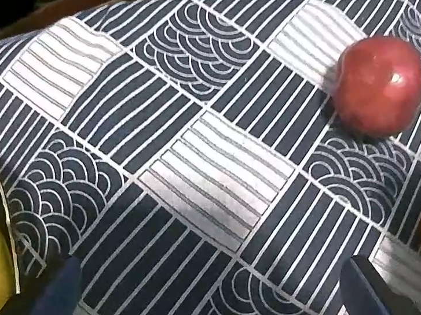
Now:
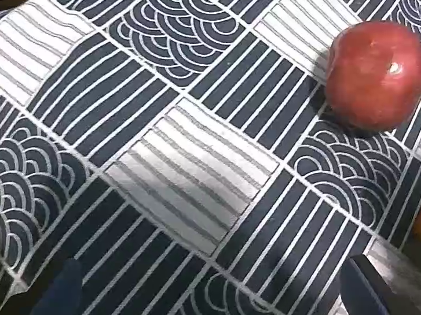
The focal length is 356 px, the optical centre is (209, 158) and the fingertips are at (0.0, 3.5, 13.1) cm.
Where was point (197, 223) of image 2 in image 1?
[222, 224]
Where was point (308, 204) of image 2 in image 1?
[322, 205]
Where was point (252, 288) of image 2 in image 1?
[274, 281]
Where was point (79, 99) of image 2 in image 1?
[111, 113]
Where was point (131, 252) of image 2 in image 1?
[164, 250]
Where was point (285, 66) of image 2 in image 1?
[297, 80]
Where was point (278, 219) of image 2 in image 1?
[295, 219]
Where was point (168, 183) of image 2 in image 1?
[195, 188]
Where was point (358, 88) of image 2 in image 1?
[364, 99]
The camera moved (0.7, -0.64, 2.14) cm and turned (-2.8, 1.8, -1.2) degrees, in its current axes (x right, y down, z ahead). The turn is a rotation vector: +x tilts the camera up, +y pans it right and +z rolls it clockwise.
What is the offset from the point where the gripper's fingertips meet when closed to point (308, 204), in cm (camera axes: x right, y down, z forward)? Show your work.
In image 1: (322, 205)
Lens distortion: small
Without the rotation = (322, 205) rotated by (2.8, -1.8, 1.2) degrees = (308, 189)
Disparity in y = 189 - 204 = -15 px
Pixels from centre = 189 - 158 = 31 px
Depth = (focal length * move down - pixels from centre * move ahead) / disparity = (356 * (-0.64) - 31 * 2.14) / (-15) = (-227.84 - 66.34) / (-15) = -294.18 / (-15) = 19.6 cm
Right of the camera ~ 5.7 cm
Down from the camera ~ 2.6 cm
Offset = (right, down, depth) - fingertips = (5.7, 2.6, 19.6) - (0.0, 3.5, 13.1) = (5.7, -0.9, 6.5) cm
Is that point where the fingertips would close? no
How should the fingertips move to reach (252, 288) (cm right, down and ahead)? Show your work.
In image 1: (274, 281)
Lens distortion: small
Without the rotation = (274, 281) rotated by (2.8, -1.8, 1.2) degrees = (259, 262)
Disparity in y = 262 - 288 = -26 px
Pixels from centre = 262 - 158 = 104 px
Depth = (focal length * move down - pixels from centre * move ahead) / disparity = (356 * (-0.64) - 104 * 2.14) / (-26) = (-227.84 - 222.56) / (-26) = -450.4 / (-26) = 17.3 cm
Right of the camera ~ 2.2 cm
Down from the camera ~ 6.6 cm
Offset = (right, down, depth) - fingertips = (2.2, 6.6, 17.3) - (0.0, 3.5, 13.1) = (2.2, 3.1, 4.2) cm
Is that point where the fingertips would close? no
